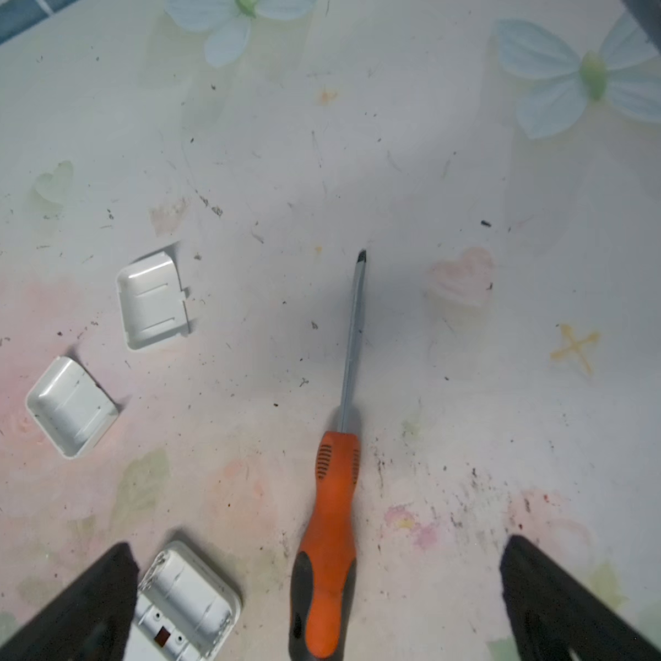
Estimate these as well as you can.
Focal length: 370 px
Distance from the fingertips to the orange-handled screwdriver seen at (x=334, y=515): 92 mm.
